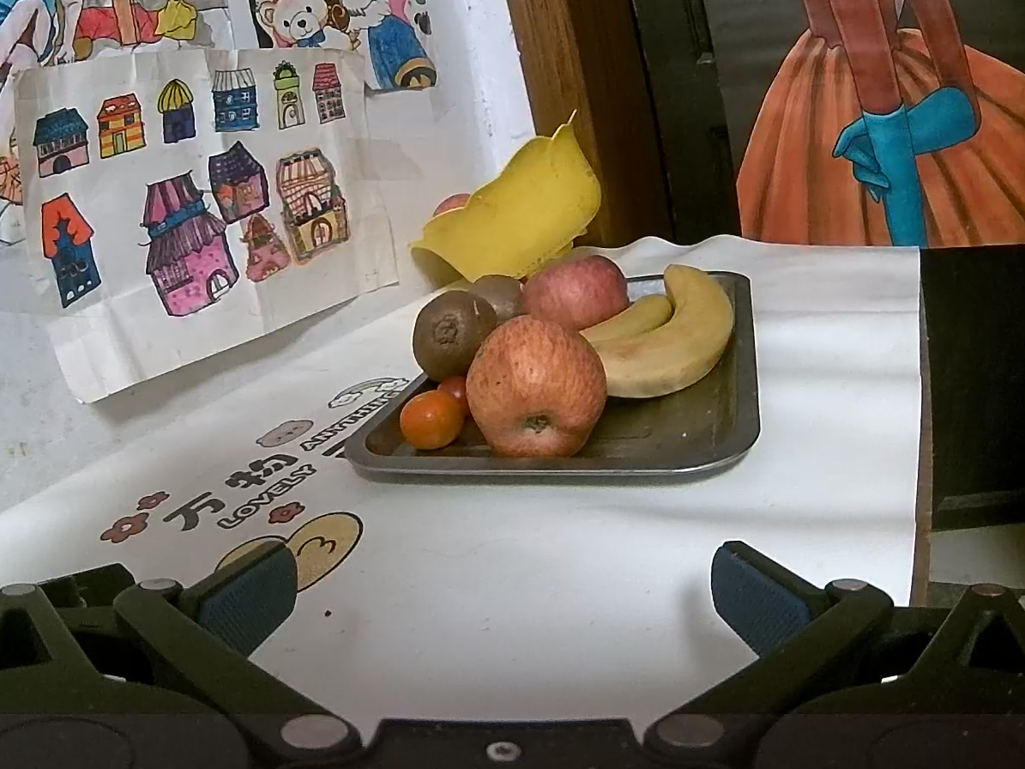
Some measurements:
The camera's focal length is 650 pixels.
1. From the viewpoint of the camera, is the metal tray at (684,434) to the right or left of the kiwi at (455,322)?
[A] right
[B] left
[A] right
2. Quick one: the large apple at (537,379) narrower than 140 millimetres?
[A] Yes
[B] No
[A] Yes
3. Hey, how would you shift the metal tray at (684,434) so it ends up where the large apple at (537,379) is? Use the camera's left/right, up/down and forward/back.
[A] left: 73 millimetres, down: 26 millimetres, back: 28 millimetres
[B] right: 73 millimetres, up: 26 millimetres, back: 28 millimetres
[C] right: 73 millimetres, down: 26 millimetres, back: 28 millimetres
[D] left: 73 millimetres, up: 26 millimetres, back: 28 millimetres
[D] left: 73 millimetres, up: 26 millimetres, back: 28 millimetres
